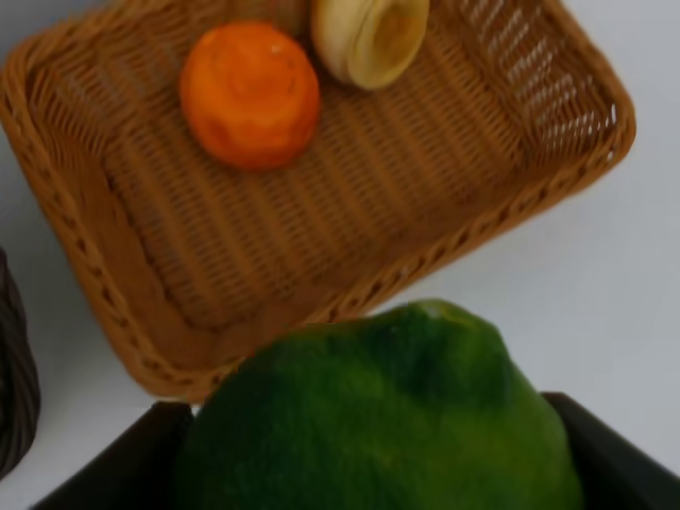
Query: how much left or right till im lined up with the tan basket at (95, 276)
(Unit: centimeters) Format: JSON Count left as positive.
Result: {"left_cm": 11.3}
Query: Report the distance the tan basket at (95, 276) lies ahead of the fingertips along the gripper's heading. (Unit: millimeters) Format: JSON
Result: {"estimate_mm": 159}
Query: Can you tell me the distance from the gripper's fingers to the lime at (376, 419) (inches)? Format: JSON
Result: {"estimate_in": 1.8}
